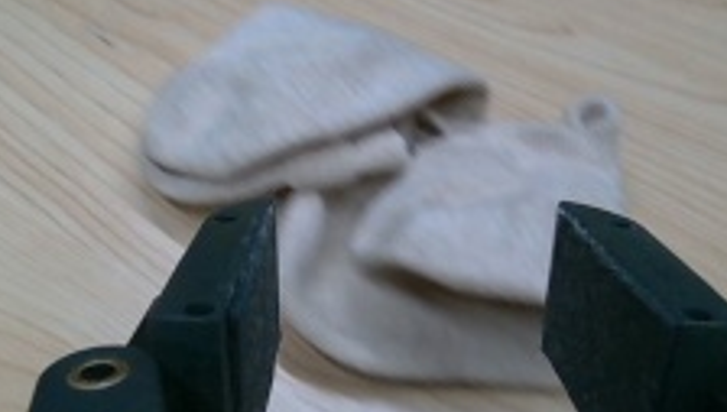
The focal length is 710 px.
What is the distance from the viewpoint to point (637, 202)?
211 mm

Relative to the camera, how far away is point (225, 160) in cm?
17.7

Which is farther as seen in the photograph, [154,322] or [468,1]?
[468,1]

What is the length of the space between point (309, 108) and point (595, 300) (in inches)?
4.25

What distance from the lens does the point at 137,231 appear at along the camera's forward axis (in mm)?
187

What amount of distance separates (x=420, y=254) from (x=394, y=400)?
1.34 inches

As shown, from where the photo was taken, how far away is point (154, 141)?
18.8cm

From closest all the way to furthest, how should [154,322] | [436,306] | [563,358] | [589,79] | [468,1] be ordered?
[154,322], [563,358], [436,306], [589,79], [468,1]

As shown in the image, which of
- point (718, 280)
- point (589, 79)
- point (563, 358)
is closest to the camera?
point (563, 358)

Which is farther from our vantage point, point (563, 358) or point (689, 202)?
point (689, 202)

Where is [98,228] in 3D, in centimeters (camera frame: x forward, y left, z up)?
(18.7, 7.0, -0.6)

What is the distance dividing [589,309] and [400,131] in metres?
0.109

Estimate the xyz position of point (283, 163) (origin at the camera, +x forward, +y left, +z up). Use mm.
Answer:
(177, 20, 10)

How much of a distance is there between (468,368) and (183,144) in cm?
9.2

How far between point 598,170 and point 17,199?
0.158 m

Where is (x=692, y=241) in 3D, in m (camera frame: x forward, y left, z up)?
(0.202, -0.094, -0.010)

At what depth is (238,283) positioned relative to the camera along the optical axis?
3.19 inches

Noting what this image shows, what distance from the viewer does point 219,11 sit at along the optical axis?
0.257m

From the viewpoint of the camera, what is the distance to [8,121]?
21.1 centimetres

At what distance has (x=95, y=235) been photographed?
18.5cm

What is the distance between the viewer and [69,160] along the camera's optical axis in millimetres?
202
